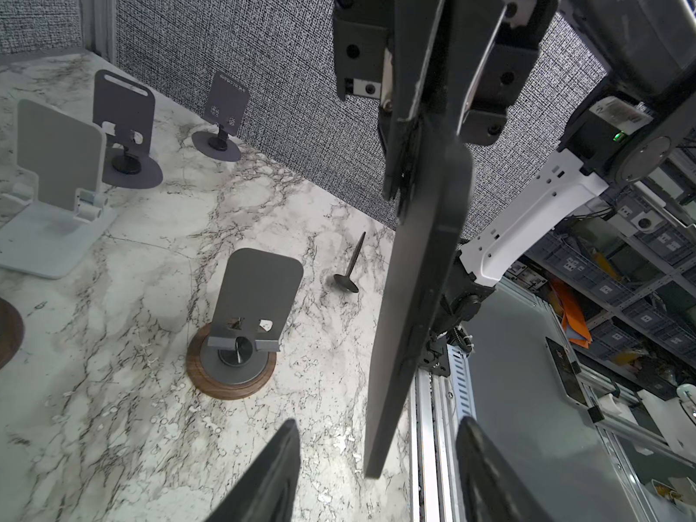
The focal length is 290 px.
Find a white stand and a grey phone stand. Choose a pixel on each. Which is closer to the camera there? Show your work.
White stand: pixel (44, 242), depth ≈ 30.1 cm
Grey phone stand: pixel (122, 98), depth ≈ 35.9 cm
Compare the depths: 30.1 < 35.9
Closer to the camera: white stand
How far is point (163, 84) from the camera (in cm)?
63.0
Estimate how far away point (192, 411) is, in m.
0.29
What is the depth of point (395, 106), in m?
0.11
